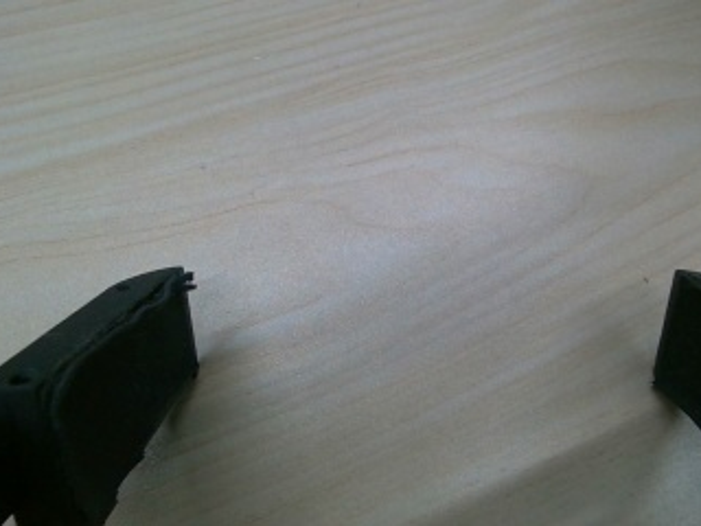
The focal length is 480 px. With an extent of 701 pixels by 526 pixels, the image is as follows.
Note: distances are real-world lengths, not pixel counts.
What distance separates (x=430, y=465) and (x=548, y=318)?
39 millimetres

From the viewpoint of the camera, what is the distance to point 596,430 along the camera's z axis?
0.087 meters

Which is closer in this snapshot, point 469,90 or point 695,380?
point 695,380

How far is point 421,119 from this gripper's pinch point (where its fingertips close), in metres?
0.046

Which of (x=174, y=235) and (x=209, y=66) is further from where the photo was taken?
(x=209, y=66)

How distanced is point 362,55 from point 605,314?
0.312ft

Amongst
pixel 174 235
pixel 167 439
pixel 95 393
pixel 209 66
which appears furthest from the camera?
pixel 209 66

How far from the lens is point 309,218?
11.2cm

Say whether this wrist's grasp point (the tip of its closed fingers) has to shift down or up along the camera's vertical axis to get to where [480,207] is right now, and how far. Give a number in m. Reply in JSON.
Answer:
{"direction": "up", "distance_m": 0.020}

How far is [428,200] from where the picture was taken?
11.2 centimetres

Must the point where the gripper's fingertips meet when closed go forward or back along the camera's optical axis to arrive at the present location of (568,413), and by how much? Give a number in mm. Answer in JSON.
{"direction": "back", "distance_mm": 23}

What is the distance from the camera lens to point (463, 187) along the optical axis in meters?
0.113

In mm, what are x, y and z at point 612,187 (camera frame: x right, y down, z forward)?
(64, -18, 111)

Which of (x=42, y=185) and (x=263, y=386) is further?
(x=42, y=185)

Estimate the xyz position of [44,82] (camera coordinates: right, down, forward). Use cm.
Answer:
(-8.5, -5.1, 13.8)

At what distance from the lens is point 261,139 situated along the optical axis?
124 mm

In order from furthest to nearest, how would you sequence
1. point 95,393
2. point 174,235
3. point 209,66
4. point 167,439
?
point 209,66 > point 174,235 > point 167,439 > point 95,393

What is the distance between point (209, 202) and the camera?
116 millimetres

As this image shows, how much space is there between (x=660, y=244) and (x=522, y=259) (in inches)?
1.28

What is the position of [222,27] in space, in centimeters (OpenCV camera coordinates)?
(-3.8, -7.1, 14.5)

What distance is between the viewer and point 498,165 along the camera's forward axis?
0.379ft

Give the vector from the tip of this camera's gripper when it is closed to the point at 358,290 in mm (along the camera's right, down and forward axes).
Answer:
(-16, -1, -9)

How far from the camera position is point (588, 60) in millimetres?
131

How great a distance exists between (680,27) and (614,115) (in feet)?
0.148

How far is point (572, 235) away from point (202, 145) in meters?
0.094

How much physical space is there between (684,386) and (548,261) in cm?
3.7

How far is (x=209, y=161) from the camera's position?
0.121 m
